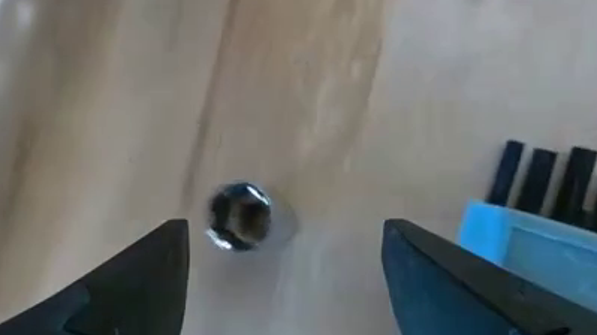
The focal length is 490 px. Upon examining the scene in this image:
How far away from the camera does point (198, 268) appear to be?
0.466 ft

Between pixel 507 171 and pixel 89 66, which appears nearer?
pixel 507 171

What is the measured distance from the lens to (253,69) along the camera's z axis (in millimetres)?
145

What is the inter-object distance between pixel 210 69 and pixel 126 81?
0.030 meters

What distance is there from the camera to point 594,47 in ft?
0.412

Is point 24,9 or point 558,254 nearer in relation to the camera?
point 558,254

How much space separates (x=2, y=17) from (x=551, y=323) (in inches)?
7.66

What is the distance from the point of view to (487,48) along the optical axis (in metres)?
0.131

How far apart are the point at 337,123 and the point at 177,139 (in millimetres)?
50

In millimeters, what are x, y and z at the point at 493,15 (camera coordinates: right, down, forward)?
(51, -40, 132)

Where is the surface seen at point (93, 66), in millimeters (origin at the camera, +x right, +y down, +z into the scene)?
(-70, -35, 159)

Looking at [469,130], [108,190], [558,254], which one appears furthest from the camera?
[108,190]

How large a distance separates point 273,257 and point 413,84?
0.061 meters

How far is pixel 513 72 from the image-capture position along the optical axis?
0.129m

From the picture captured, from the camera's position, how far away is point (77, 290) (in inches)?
2.65

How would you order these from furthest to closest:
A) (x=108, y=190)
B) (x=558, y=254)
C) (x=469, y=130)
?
(x=108, y=190) > (x=469, y=130) > (x=558, y=254)

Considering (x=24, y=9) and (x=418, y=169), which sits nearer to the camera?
(x=418, y=169)

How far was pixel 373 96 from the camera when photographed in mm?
136

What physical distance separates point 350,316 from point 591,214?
0.062m

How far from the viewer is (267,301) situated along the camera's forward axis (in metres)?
0.137

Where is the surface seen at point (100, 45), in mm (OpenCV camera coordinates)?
(-68, -42, 159)

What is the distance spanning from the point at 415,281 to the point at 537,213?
0.045 meters

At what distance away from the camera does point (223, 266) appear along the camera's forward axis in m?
0.141
